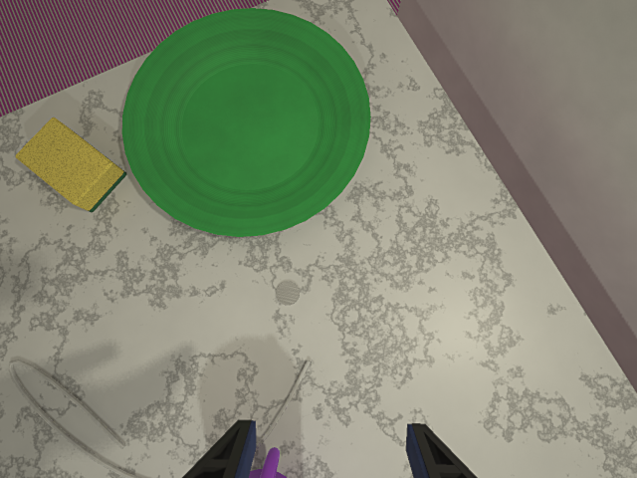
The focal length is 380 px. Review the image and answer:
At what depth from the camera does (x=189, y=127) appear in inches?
17.08

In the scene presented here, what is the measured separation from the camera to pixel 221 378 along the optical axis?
1.260 feet

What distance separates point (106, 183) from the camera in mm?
408

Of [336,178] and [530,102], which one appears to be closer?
[336,178]

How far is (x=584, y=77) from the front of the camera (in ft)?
1.238

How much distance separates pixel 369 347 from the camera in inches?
15.33

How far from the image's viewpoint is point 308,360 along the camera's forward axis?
387 mm

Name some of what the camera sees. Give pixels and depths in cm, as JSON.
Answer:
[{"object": "plate", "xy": [246, 122], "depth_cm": 43.5}, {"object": "coin", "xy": [288, 293], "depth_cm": 39.9}, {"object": "sponge", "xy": [71, 165], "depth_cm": 39.5}]

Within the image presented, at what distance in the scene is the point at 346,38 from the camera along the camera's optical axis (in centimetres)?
46.0

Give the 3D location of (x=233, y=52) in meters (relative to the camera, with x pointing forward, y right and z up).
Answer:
(0.448, -0.100, 0.219)

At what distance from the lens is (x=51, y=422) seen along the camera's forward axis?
0.373m

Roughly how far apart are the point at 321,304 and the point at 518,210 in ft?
0.777

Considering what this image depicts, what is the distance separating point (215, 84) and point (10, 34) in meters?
1.356

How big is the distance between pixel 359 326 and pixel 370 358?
3.3cm

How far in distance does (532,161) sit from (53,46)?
151.3 centimetres

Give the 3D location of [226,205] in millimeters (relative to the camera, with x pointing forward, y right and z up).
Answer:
(409, -99, 36)

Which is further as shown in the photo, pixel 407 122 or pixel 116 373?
pixel 407 122

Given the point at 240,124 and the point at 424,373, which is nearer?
the point at 424,373
